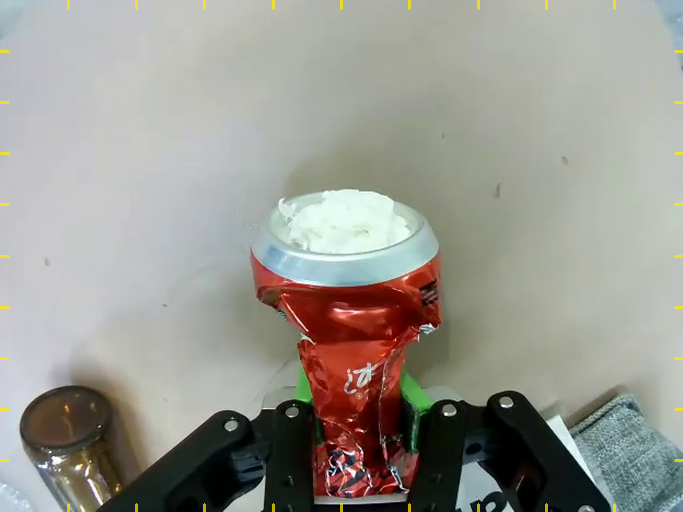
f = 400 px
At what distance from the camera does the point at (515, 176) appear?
Approximately 14.6 centimetres.
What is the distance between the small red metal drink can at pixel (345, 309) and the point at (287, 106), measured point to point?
Approximately 7.6 centimetres.
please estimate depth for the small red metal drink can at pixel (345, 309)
Approximately 10.7 centimetres.
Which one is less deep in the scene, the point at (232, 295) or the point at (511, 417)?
The point at (511, 417).
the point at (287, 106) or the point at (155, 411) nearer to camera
The point at (287, 106).
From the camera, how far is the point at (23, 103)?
Approximately 12.4 centimetres.
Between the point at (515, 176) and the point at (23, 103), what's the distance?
Approximately 21.2 centimetres.
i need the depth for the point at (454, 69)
Approximately 13.2 centimetres.
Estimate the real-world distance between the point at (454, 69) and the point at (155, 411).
Approximately 20.7 centimetres.
